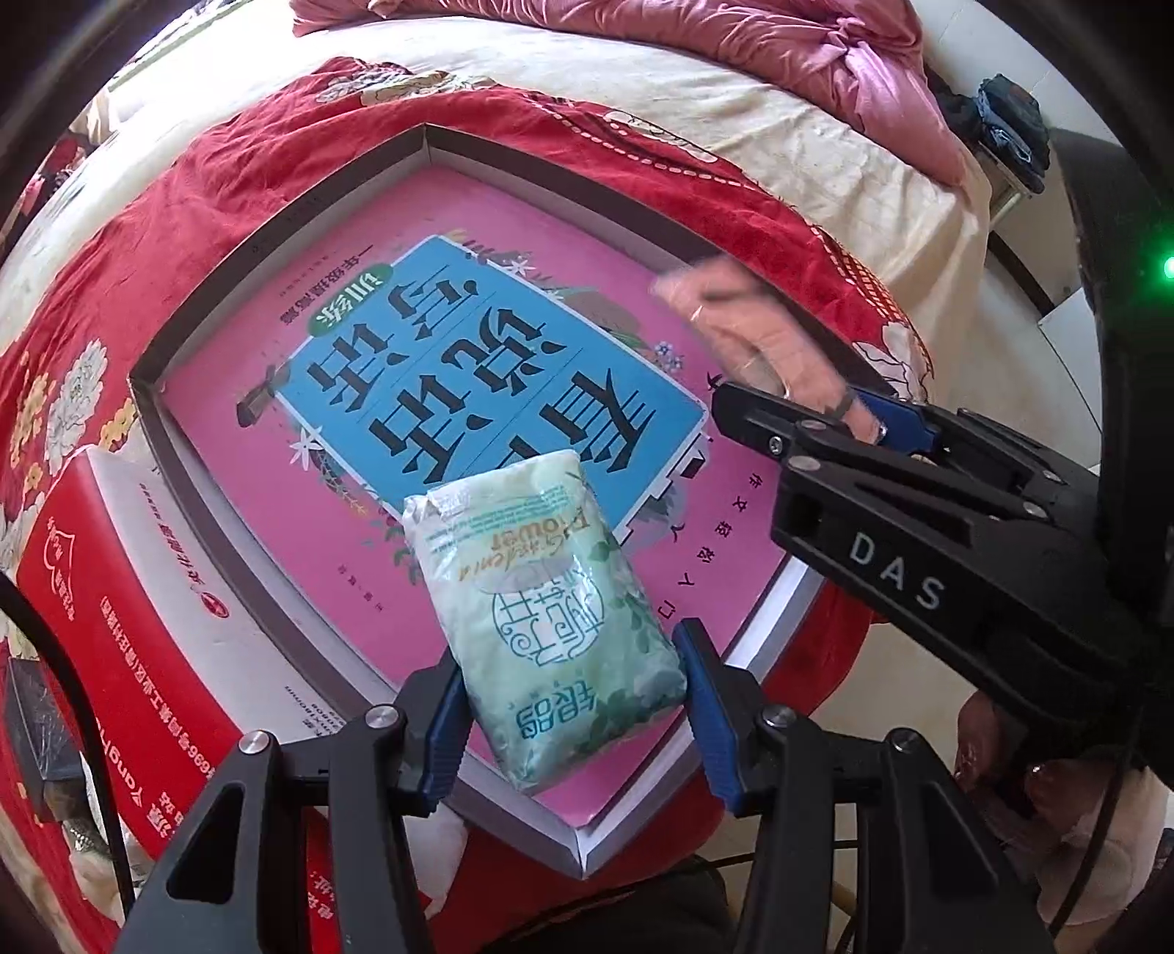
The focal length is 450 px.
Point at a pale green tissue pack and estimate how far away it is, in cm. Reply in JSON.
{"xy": [547, 617], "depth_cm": 9.5}
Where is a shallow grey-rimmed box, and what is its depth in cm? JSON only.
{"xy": [272, 235], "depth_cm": 16.7}
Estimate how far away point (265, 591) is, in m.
0.14
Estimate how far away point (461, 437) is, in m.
0.17
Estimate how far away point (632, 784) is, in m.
0.14
